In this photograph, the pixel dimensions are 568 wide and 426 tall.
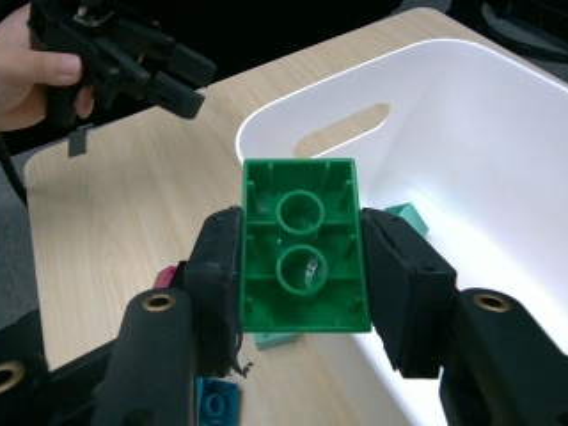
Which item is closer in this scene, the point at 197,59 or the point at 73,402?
the point at 73,402

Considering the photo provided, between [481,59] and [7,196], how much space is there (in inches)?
57.88

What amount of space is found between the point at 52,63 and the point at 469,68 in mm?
290

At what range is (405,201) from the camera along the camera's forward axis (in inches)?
14.09

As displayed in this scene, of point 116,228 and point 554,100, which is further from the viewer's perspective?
point 116,228

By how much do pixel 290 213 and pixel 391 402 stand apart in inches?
3.37

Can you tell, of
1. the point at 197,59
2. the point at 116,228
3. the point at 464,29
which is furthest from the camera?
the point at 464,29

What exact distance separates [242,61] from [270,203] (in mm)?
1031

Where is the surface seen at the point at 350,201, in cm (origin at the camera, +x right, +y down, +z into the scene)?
(1.9, -0.3, 10.9)

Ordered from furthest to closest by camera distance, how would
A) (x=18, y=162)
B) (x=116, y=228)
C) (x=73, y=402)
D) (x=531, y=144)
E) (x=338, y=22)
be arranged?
1. (x=18, y=162)
2. (x=338, y=22)
3. (x=116, y=228)
4. (x=531, y=144)
5. (x=73, y=402)

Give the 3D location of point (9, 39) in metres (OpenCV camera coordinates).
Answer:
(-0.198, -0.125, 0.268)

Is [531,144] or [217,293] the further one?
[531,144]

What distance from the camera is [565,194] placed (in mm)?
248

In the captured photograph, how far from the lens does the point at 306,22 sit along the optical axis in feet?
3.655

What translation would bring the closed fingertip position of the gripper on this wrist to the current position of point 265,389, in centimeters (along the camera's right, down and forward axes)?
(-1.8, 12.2, 16.6)

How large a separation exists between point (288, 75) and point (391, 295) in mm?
466

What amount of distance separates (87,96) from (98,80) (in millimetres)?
63

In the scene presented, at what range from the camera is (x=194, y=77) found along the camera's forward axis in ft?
1.139

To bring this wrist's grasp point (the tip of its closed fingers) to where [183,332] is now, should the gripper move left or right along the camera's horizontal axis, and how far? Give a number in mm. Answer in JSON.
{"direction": "left", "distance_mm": 20}

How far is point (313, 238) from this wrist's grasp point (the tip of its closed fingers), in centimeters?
0.9

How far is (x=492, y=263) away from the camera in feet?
1.032

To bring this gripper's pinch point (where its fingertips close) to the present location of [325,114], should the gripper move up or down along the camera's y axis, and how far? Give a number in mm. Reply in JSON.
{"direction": "up", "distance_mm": 73}

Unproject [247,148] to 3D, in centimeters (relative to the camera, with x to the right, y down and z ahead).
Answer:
(-2.2, -3.9, 23.0)

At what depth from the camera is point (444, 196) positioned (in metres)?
0.342

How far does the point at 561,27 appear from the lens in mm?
1466

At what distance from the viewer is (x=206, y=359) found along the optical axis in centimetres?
7.7

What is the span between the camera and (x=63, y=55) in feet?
0.880
